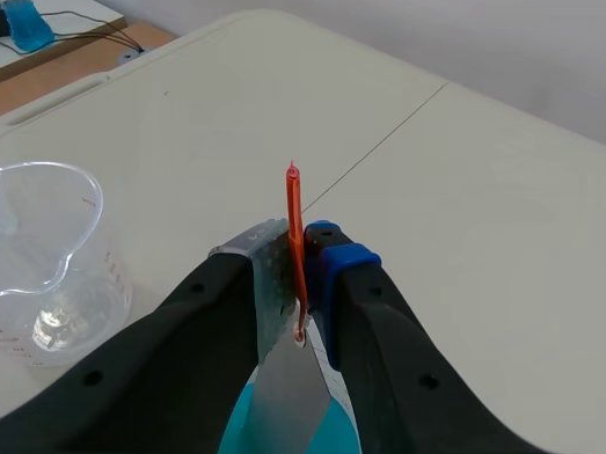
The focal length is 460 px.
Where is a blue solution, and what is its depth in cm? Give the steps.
Pixel: (31, 34)
Opposite edges: (10, 31), (40, 16)
Span in the image = √((40 - 10)² + (31 - 16)²) = 34 px
True span ≈ 5.8 cm
Distance from the camera = focal length · true span / span in the image = 460 · 5.8 / 34 = 78.5 cm
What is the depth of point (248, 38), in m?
0.500
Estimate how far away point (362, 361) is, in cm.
8.3
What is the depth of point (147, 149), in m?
0.382
